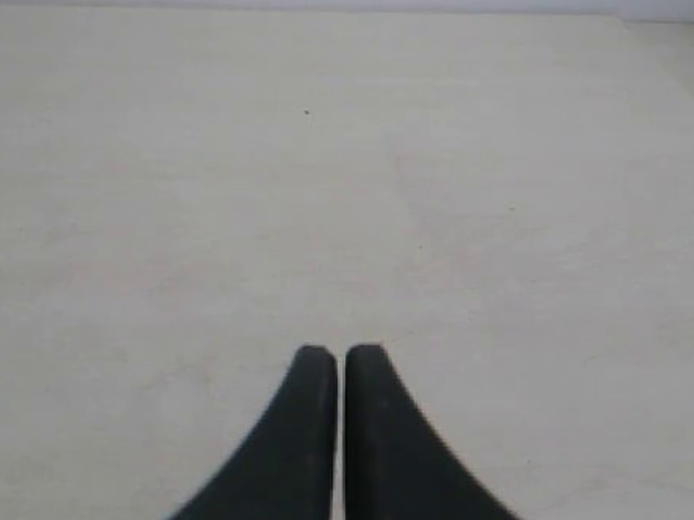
Which one is more in the foreground, point (305,142) or point (197,228)?
Answer: point (197,228)
Which one is more in the foreground, point (263,313) or point (511,502)?
Answer: point (511,502)
Which one is more in the foreground, point (197,130) or point (228,13)?
Answer: point (197,130)
